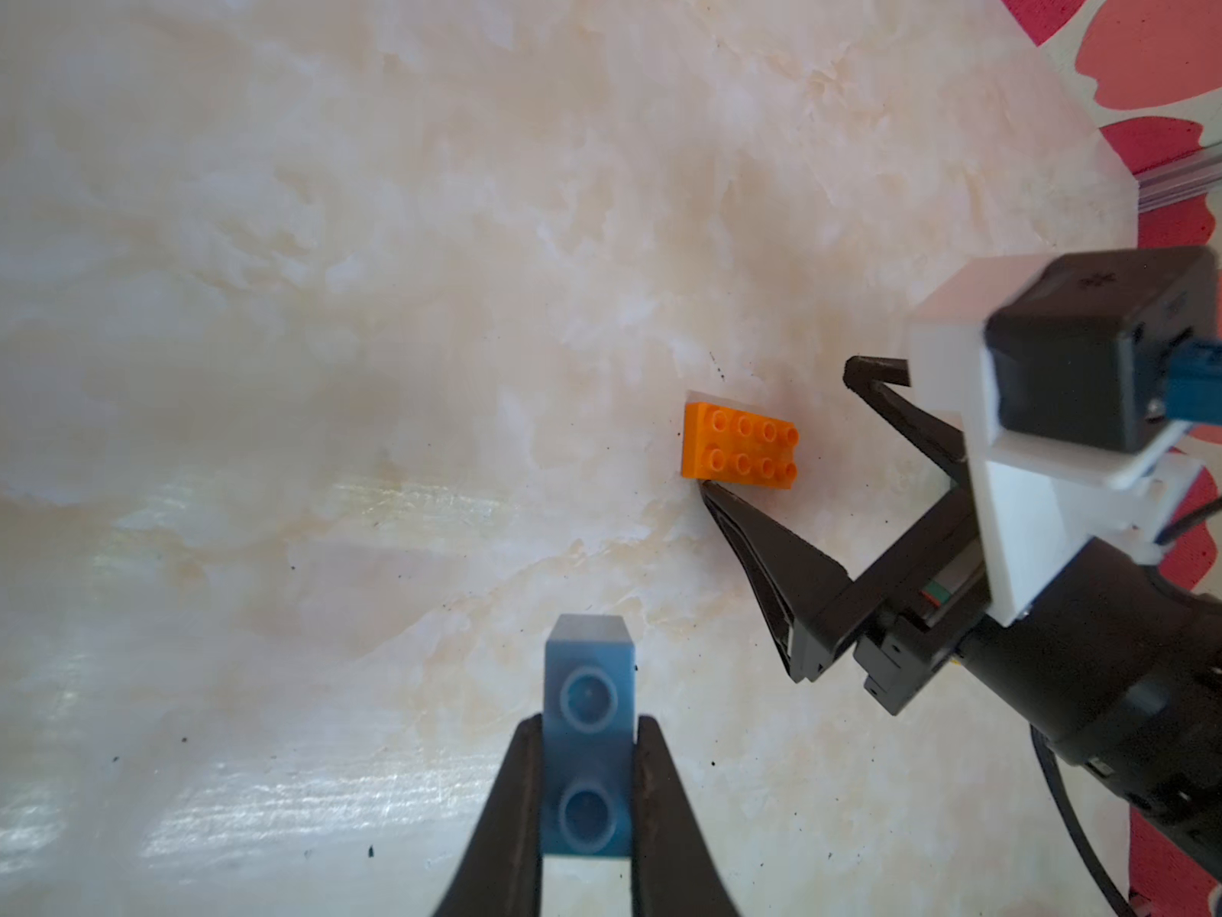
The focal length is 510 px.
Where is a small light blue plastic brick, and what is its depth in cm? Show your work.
Position in the image: (586, 826)
Opposite edges: (543, 734), (634, 736)
Size in pixels = √((634 − 543)² + (736 − 734)²) = 91 px
Real size ≈ 1.4 cm
Distance from the camera = focal length × real size ÷ size in pixels = 510 × 1.4 ÷ 91 = 7.8 cm
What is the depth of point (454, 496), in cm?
18.0
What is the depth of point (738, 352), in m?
0.252
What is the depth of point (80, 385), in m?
0.132
